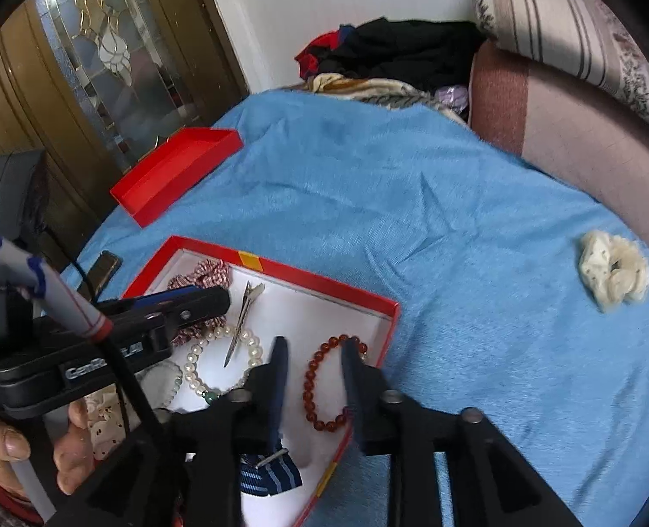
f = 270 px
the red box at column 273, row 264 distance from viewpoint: 9 inches
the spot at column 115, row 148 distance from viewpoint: 24 inches
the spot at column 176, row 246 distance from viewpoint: 11 inches
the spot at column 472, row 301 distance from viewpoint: 8 inches
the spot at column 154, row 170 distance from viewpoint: 19 inches
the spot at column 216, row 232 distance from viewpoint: 12 inches
